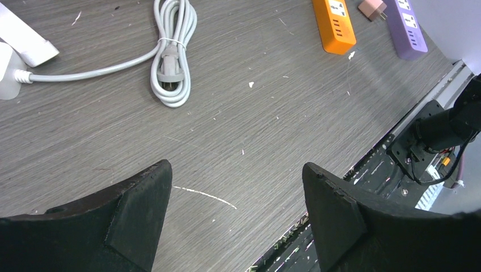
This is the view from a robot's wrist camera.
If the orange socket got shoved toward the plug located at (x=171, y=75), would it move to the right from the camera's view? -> no
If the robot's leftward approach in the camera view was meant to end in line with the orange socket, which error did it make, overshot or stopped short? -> overshot
